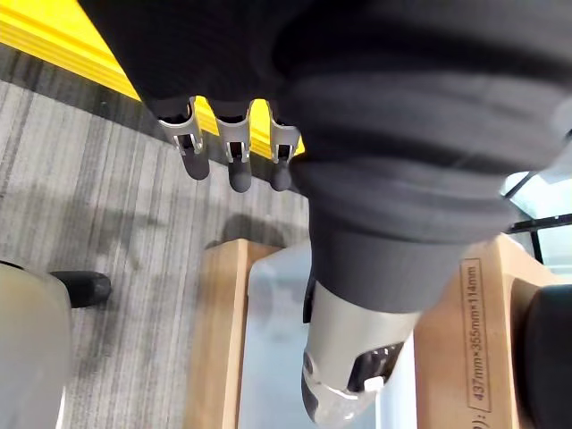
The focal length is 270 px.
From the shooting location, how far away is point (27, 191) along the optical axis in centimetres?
46.6

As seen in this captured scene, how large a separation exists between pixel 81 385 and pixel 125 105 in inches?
21.58

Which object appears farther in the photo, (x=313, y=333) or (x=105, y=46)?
(x=105, y=46)

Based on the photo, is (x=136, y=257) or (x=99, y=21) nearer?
(x=99, y=21)

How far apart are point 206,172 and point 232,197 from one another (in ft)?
1.71

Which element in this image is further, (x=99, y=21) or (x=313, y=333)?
(x=313, y=333)

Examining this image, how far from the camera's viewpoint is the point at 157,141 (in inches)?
23.97

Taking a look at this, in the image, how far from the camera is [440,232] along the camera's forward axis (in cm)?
6.1

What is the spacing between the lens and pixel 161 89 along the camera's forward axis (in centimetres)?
8.2

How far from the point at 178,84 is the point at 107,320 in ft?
1.87

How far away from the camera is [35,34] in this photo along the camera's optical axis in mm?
362

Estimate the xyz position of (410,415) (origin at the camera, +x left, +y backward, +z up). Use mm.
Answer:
(-106, -241, -171)

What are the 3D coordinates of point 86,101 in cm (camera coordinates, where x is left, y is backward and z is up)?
(41.5, -54.4, 24.6)

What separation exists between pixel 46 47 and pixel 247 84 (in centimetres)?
51.3

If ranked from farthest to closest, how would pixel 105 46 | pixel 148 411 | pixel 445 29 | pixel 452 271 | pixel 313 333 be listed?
pixel 148 411 > pixel 105 46 > pixel 313 333 > pixel 452 271 > pixel 445 29

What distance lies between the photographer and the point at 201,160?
6.62 inches

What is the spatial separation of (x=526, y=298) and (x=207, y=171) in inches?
11.08

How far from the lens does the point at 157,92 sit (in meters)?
0.08

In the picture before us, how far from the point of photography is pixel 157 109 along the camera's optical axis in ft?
0.34

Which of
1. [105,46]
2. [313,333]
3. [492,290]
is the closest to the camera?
[313,333]

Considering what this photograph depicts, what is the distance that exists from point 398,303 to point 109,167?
628 millimetres

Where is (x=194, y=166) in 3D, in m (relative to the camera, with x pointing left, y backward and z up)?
(0.062, -0.171, 0.036)

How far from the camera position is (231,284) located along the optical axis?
57.7cm
